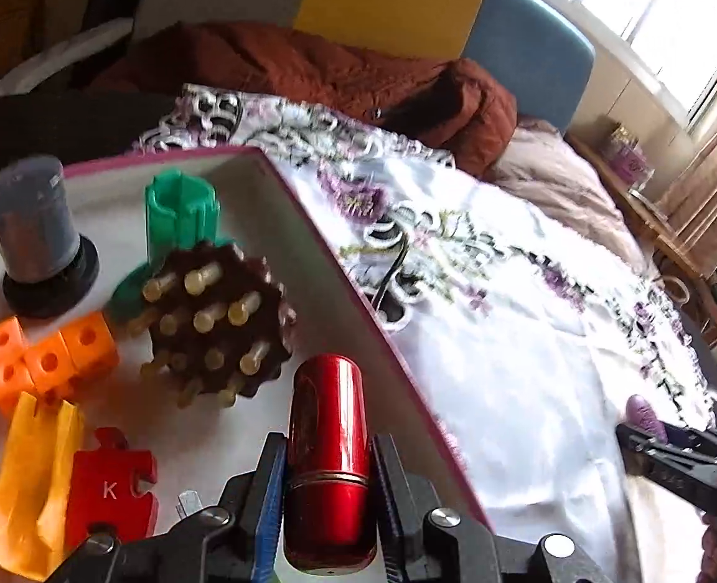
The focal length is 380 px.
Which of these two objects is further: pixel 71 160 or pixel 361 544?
pixel 71 160

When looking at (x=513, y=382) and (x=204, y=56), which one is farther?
(x=204, y=56)

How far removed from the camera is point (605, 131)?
1.16 metres

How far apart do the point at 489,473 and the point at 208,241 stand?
0.566ft

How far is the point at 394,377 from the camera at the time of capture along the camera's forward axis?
0.527 ft

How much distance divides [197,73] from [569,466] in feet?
2.18

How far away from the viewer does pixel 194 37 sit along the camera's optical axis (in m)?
0.53

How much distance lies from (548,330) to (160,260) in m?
0.28

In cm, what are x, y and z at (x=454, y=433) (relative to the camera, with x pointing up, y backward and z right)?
(-7.2, -18.4, 5.1)

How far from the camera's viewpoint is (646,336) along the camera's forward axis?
15.59 inches

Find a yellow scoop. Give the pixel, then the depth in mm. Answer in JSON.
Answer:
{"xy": [32, 487], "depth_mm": 80}

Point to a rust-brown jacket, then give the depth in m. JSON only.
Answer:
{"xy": [312, 76], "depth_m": 0.577}

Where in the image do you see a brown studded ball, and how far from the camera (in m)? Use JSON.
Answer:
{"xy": [216, 325], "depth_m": 0.123}

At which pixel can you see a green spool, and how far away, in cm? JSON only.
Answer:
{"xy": [180, 213], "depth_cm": 13.7}

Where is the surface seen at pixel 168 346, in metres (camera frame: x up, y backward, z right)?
(-0.019, -0.127, -0.069)

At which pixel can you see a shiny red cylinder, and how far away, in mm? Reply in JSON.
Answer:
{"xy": [331, 462], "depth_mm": 93}

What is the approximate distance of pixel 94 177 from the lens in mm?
185

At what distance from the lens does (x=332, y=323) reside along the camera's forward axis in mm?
191

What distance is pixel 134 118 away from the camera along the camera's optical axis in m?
0.28

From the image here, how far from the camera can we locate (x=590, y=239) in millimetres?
575

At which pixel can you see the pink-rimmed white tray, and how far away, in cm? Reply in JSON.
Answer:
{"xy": [337, 263], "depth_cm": 18.7}

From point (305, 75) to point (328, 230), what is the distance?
1.492 ft

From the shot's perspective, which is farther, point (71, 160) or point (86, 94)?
point (86, 94)
